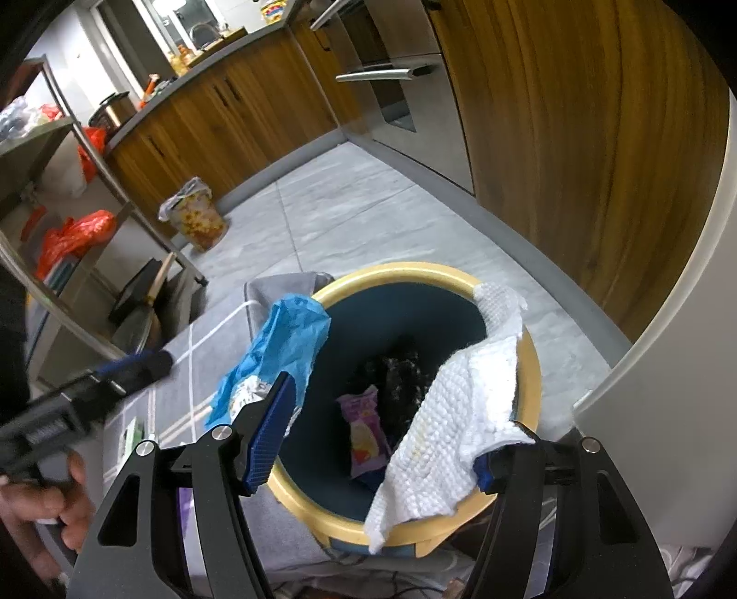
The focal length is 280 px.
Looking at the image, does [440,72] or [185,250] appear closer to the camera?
[440,72]

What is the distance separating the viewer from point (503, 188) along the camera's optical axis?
1.404 ft

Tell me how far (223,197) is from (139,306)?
873 mm

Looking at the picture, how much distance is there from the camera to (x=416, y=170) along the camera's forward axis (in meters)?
0.778

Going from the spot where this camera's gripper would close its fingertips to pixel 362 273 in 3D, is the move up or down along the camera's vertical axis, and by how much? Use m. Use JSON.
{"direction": "up", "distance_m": 0.070}

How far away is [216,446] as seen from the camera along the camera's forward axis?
0.210ft

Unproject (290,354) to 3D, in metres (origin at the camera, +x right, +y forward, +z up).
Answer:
(-0.064, 0.223, -0.041)

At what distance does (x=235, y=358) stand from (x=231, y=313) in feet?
0.285

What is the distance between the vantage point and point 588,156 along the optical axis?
21.6 centimetres

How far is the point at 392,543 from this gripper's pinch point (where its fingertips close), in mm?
126

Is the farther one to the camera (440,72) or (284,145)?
(284,145)

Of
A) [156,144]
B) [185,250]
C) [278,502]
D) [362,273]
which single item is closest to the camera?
[278,502]

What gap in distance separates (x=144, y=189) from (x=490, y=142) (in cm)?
155.8

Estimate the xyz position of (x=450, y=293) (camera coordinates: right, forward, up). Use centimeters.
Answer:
(7.7, 26.3, 1.1)

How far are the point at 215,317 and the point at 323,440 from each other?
26.1 cm

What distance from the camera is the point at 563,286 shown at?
16.36 inches

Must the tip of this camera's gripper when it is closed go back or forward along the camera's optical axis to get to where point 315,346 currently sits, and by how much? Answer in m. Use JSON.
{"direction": "forward", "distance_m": 0.104}

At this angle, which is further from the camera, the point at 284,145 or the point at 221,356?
the point at 284,145

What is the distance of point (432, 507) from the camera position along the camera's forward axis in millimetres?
93

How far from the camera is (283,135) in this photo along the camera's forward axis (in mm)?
1200

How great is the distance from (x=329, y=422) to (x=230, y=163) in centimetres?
136.9

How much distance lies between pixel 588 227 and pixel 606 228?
0.104 ft

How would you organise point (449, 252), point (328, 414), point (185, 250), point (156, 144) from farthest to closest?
point (185, 250), point (156, 144), point (449, 252), point (328, 414)

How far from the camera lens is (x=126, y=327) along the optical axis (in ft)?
1.907

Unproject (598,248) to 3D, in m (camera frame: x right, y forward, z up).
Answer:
(0.304, 0.281, 0.075)

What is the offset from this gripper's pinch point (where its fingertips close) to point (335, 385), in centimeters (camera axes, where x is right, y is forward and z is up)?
(-4.7, 23.5, -7.1)

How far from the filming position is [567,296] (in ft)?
1.353
